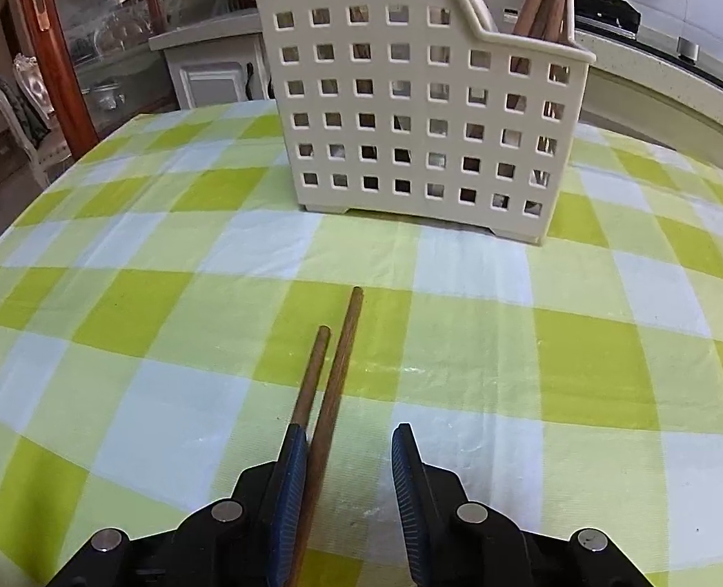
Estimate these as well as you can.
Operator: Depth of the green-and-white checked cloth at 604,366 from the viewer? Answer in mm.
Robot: The camera is 145 mm from the green-and-white checked cloth at 604,366.
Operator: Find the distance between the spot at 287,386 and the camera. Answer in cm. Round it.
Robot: Somewhere near 15 cm.
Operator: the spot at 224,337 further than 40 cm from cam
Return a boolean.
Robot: false
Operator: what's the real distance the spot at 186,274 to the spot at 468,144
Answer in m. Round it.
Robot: It comes to 0.16 m.
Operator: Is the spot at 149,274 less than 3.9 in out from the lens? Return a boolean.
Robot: false
